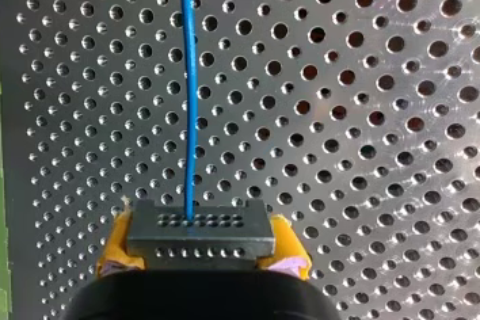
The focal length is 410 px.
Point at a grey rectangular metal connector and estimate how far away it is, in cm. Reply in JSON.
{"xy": [218, 242], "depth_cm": 11.3}
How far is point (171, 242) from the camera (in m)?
0.114
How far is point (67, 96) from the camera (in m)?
0.290
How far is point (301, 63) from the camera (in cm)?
23.1
